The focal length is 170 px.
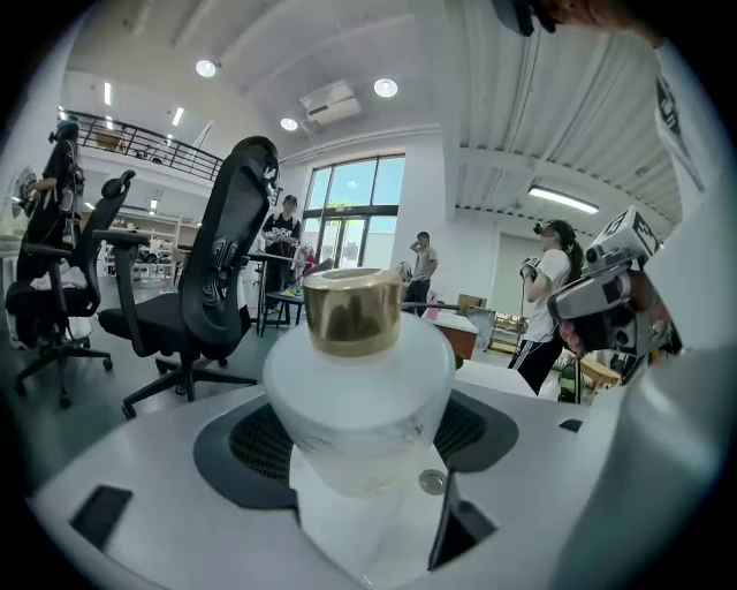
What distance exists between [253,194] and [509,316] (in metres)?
4.226

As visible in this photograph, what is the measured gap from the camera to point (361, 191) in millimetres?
4530

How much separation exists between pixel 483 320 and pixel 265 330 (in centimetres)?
345.7

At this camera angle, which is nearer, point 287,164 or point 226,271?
point 226,271

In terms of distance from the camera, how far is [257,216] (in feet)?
2.322

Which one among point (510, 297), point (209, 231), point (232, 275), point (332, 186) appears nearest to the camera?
point (209, 231)

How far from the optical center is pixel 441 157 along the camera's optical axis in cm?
332.1

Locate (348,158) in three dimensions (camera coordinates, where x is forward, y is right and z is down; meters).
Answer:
(4.524, -0.523, -4.213)

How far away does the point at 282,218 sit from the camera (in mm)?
2062

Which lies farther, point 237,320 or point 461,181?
point 461,181

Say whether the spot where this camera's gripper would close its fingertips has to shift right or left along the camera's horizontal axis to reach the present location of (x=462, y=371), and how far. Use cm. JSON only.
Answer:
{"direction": "right", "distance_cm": 26.1}

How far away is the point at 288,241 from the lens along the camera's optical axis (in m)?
2.071

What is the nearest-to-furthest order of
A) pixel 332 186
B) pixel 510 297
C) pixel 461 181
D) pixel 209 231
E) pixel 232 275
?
1. pixel 209 231
2. pixel 232 275
3. pixel 461 181
4. pixel 510 297
5. pixel 332 186

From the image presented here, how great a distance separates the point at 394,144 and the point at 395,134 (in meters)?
0.289

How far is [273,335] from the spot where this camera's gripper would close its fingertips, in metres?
1.691

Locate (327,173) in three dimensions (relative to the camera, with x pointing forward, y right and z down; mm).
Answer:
(5011, -1252, -4046)

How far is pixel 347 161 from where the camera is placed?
15.267ft

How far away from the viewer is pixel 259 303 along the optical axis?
1.422 metres

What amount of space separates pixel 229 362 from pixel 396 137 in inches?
226.83

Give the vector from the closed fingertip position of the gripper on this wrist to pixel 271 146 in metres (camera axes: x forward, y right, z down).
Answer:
(0.387, -0.370, -0.624)

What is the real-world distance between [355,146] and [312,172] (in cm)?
179.2

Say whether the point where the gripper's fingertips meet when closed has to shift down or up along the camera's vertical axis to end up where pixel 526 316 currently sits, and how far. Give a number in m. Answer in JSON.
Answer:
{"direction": "down", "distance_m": 0.373}

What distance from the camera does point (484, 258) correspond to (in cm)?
320.8

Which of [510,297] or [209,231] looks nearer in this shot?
[209,231]

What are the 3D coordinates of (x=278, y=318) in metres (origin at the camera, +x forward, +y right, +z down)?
(1.755, -0.944, 0.257)

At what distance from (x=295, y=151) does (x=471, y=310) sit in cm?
690.4

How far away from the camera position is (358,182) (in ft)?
14.910
